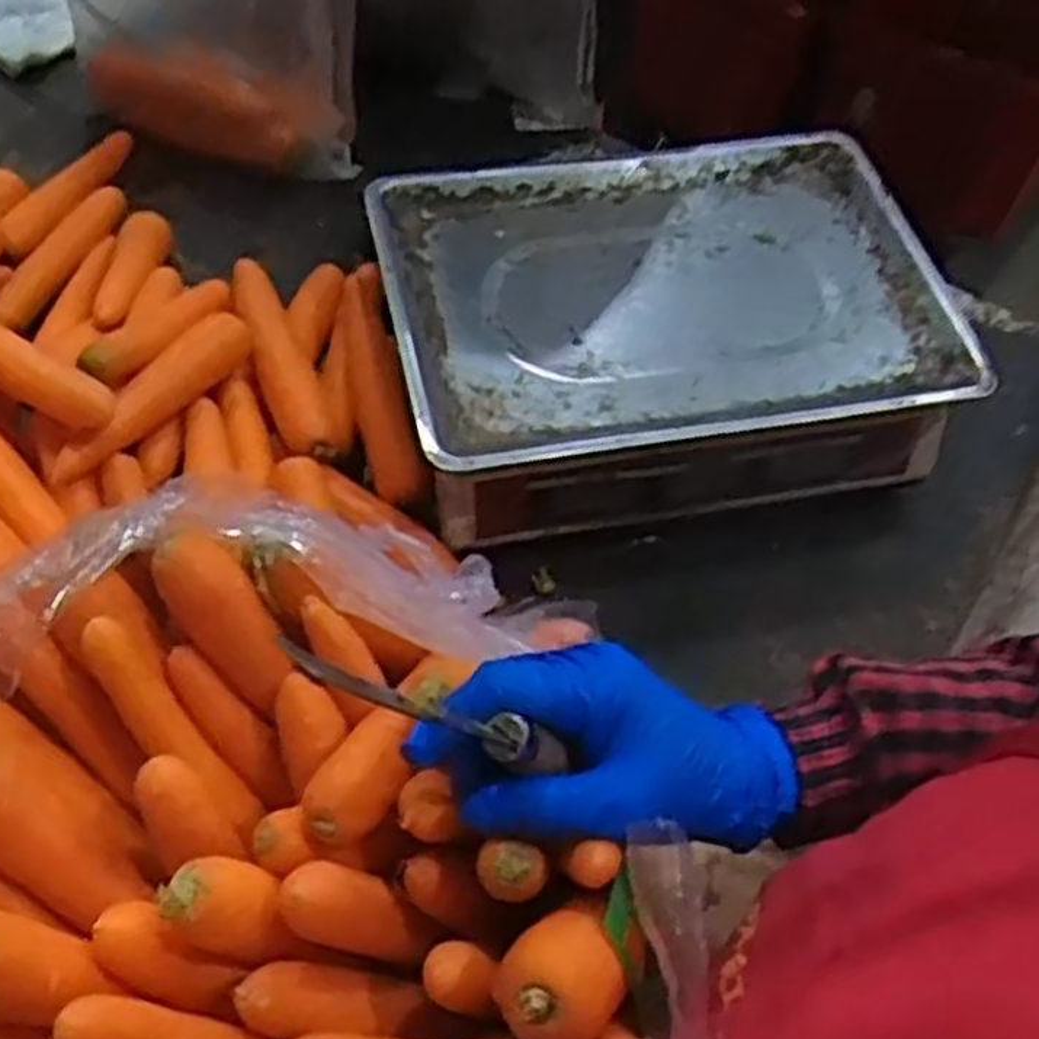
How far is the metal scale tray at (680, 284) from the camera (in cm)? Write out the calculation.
Edges: (393, 331), (928, 256)
Actual span: about 34.0 cm
Span in pixels = sqrt((928 - 393)^2 + (331 - 256)^2) = 540 px
Focal length: about 1080 px
Distance = focal length * actual span / span in pixels = 1080 * 34.0 / 540 = 68.0 cm
